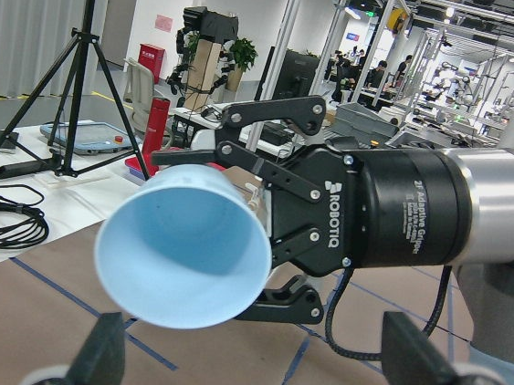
<question>Fingertips to the blue cup: how far?</question>
<answer>Straight-line range from the fingertips to the blue cup: 108 mm.</answer>
